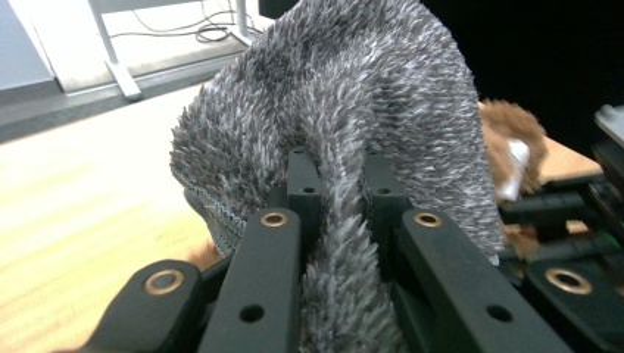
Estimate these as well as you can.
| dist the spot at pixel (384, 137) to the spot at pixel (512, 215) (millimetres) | 163 |
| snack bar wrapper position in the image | No snack bar wrapper in this image. |
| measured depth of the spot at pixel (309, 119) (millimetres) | 107 |
